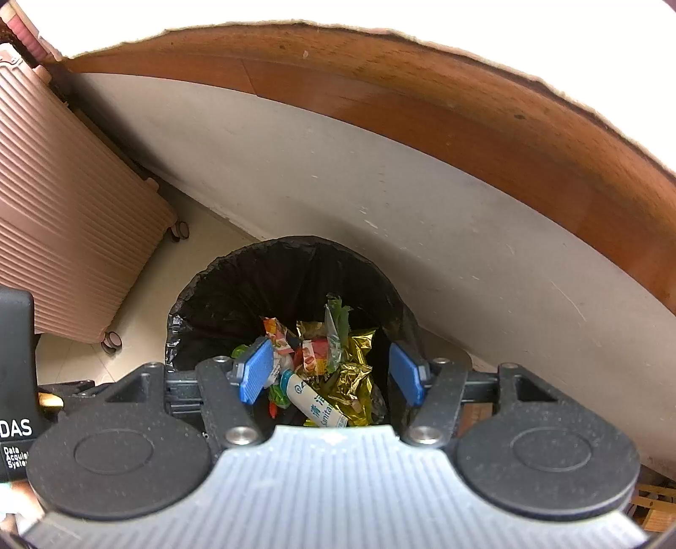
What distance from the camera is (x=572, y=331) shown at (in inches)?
8.87

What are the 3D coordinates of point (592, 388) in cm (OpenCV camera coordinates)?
(34.9, 16.2, 29.5)

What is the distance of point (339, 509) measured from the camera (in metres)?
0.04

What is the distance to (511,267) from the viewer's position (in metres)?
0.22

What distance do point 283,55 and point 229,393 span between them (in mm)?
122

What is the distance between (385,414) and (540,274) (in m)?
0.27

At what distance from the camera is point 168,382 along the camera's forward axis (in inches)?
3.21

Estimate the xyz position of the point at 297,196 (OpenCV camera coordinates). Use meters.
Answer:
(-0.042, -0.086, 0.362)

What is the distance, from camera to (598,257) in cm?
13.8

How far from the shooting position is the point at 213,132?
0.33 metres

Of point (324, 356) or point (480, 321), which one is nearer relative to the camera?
point (480, 321)

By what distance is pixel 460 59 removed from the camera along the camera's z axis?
0.07m

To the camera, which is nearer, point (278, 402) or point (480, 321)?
point (480, 321)

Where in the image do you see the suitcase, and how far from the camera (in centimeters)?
[63,232], 50.9 centimeters

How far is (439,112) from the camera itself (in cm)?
10.4

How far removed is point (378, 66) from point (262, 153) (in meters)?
0.25

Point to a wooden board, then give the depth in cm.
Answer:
(422,93), 8.9 cm

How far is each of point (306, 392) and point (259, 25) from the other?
383 mm

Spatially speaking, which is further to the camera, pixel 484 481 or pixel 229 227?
pixel 229 227
